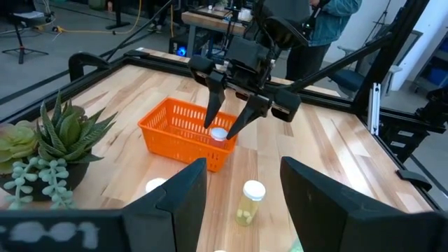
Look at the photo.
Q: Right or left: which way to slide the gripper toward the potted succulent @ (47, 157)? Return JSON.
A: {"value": "left"}
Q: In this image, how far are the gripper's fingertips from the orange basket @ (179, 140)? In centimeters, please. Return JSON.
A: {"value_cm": 24.5}
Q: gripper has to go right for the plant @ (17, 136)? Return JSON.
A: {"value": false}
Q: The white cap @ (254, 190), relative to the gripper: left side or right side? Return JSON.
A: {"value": "right"}
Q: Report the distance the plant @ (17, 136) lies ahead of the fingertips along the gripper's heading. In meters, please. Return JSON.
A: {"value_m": 0.132}
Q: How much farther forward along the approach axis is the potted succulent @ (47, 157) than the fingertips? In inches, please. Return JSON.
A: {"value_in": 4.4}
